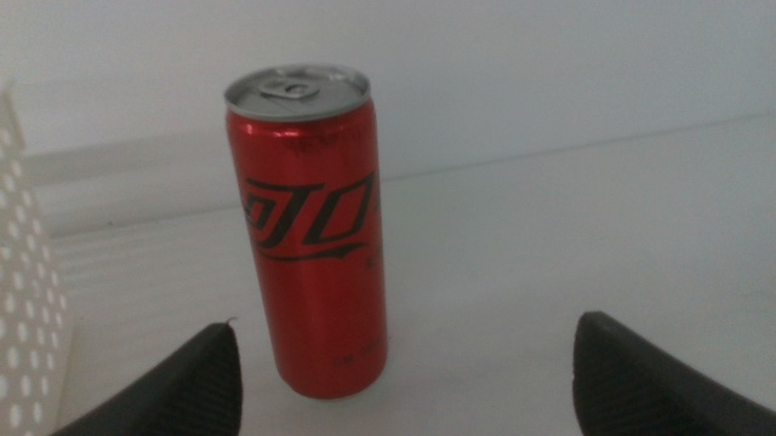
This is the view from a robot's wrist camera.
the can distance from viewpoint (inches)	8
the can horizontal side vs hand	left
